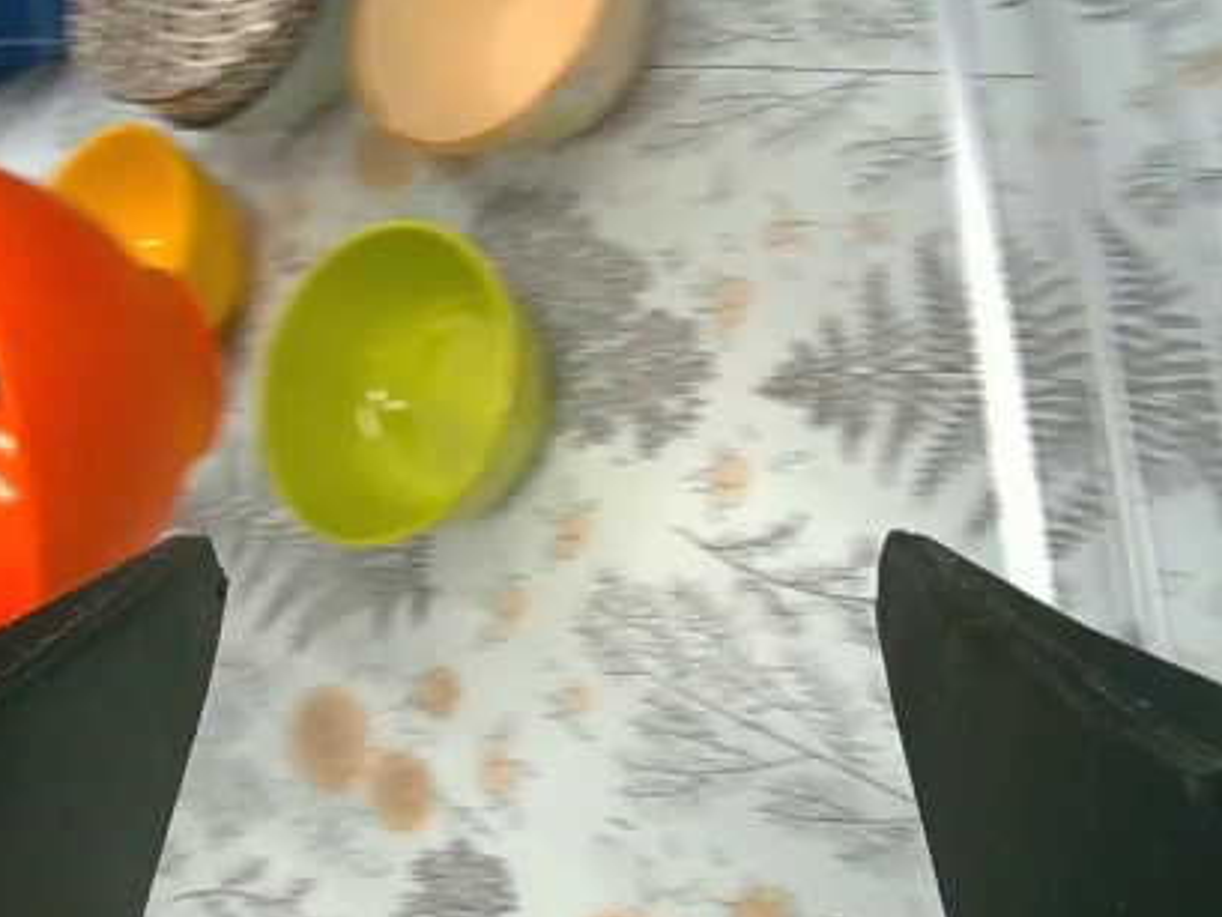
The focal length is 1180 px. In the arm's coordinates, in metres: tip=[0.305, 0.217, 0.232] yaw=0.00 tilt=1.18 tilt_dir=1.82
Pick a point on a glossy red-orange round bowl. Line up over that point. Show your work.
Glossy red-orange round bowl: pixel (49, 476)
Where the gripper would land: (952, 641)
Offset right in the picture ≈ -0.118 m
Offset up in the picture ≈ 0.024 m
Picture right, in the arm's axes = (cos(yaw), sin(yaw)) = (cos(0.00), sin(0.00)) = (1.000, 0.000)
Picture up, in the arm's axes = (-sin(yaw), cos(yaw)) = (0.000, 1.000)
Move = offset right · picture right + offset up · picture up = -0.118 · (1.000, 0.000) + 0.024 · (0.000, 1.000) = (-0.118, 0.024) m
Goal = tip + move = (0.305, 0.217) + (-0.118, 0.024) = (0.187, 0.241) m
Length of the move = √((-0.118)² + 0.024²) = 0.120 m
Lined up before moving (within 0.02 m)? 0.120 ≥ 0.02, so no
